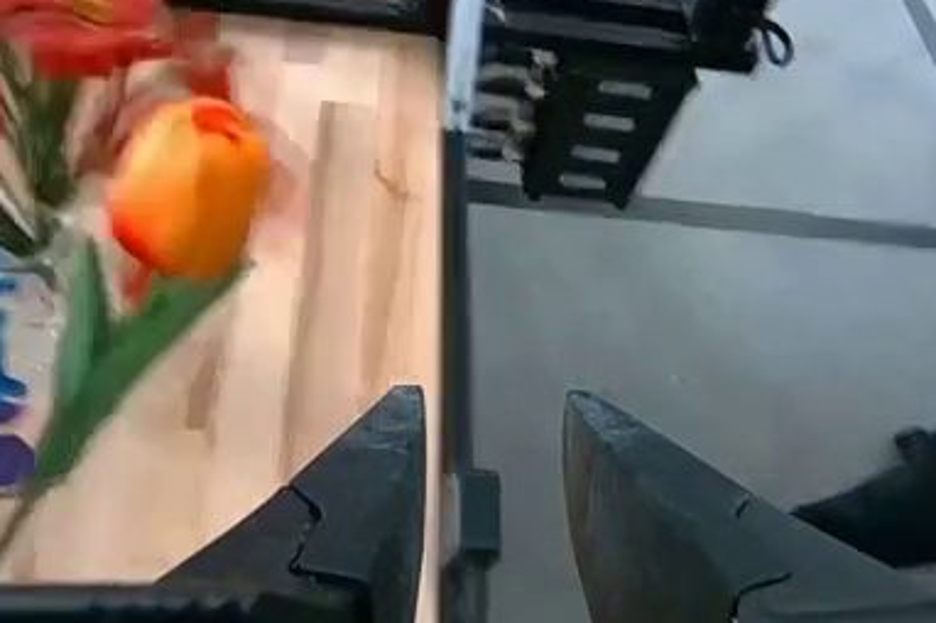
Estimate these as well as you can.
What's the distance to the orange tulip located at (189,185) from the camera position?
17.9 centimeters.

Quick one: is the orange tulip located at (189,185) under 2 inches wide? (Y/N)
Y.

